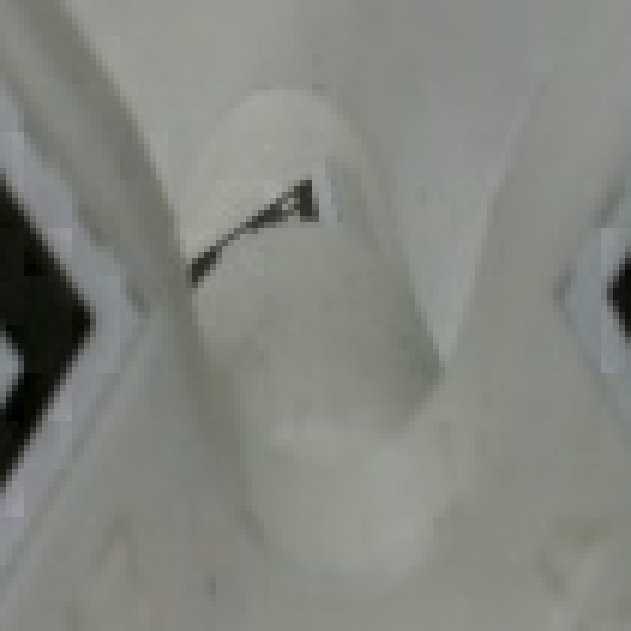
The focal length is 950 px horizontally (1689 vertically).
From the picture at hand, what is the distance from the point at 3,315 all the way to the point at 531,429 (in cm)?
3.7

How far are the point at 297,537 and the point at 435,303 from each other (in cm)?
11.4

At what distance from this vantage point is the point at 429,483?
0.237 feet

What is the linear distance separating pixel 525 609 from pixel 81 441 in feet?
0.111

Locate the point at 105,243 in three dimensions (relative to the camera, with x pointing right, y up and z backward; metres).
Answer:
(-0.015, 0.003, -0.065)

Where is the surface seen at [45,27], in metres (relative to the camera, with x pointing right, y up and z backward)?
(-0.019, 0.011, -0.065)

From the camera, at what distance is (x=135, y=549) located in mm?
69

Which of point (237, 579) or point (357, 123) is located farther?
point (357, 123)

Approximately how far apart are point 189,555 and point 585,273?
30 millimetres

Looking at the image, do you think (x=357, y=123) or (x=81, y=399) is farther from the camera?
(x=357, y=123)

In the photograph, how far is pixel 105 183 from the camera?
0.214 ft

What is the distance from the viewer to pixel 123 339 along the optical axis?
66 mm

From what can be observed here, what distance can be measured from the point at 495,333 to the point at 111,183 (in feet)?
0.089

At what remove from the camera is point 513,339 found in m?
0.065

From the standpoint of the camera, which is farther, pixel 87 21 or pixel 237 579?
pixel 87 21

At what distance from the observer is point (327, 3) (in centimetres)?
17.1

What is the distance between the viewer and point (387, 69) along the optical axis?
17.4cm

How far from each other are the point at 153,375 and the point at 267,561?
12mm

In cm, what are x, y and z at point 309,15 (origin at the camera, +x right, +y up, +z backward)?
(-0.1, 3.0, -17.1)

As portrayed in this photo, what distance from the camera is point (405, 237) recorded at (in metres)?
0.180

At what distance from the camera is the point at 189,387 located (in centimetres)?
6.7
